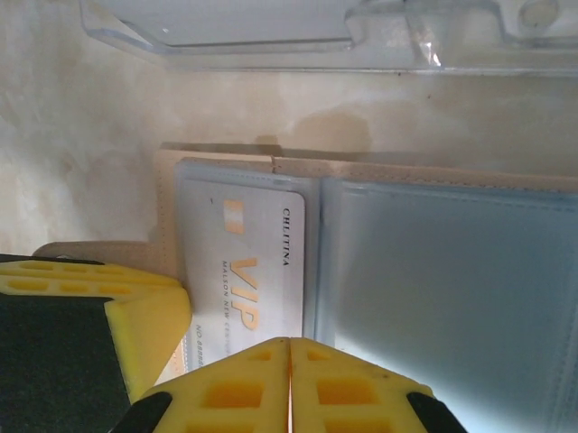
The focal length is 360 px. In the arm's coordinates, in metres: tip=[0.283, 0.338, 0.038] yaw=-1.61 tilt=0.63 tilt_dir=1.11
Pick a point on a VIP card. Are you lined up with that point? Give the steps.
VIP card: at (245, 271)
Going straight down, the gripper lands at: (325, 324)
Gap right in the image ≈ -0.032 m
Gap up in the image ≈ 0.011 m
Image right, in the arm's axes = (cos(yaw), sin(yaw)) = (cos(-1.61), sin(-1.61)) = (-0.039, -0.999)
Image up, in the arm's axes = (-sin(yaw), cos(yaw)) = (0.999, -0.039)
Move = gap right * image right + gap up * image up = -0.032 * (-0.039, -0.999) + 0.011 * (0.999, -0.039) = (0.012, 0.032) m
New position = tip + move = (0.283, 0.338) + (0.012, 0.032) = (0.295, 0.370) m
Length of the move = sqrt(0.012^2 + 0.032^2) = 0.034 m
Lined up (within 0.02 m)? 0.034 >= 0.02, so no
